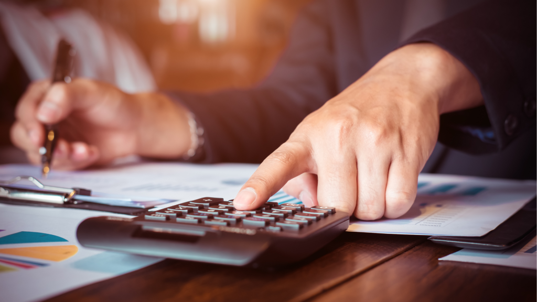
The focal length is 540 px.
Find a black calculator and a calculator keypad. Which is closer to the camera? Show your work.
Black calculator: pixel (220, 232), depth ≈ 25.1 cm
Calculator keypad: pixel (243, 218), depth ≈ 28.1 cm
Comparison: 25.1 < 28.1
Answer: black calculator
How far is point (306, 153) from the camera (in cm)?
34.0
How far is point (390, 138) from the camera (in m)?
0.334
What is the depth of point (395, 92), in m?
0.362
